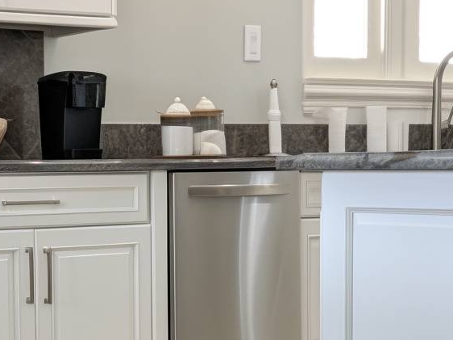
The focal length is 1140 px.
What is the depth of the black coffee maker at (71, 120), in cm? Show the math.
Endpoints: (71, 71), (71, 159)
Physical size ≈ 30.1 cm
Size in the image = 159 − 71 = 88 px
Distance = focal length × physical size ÷ size in the image = 1140 × 30.1 ÷ 88 = 389.9 cm
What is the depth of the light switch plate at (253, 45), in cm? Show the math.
Endpoints: (252, 24), (252, 62)
Physical size ≈ 15.0 cm
Size in the image = 62 − 24 = 38 px
Distance = focal length × physical size ÷ size in the image = 1140 × 15.0 ÷ 38 = 450.0 cm
